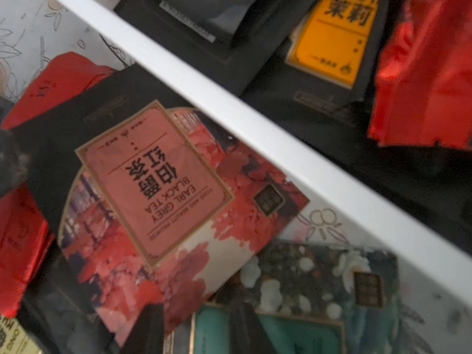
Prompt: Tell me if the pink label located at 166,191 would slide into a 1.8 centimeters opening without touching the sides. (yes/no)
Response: no

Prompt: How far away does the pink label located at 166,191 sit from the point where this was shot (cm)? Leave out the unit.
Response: 11.7

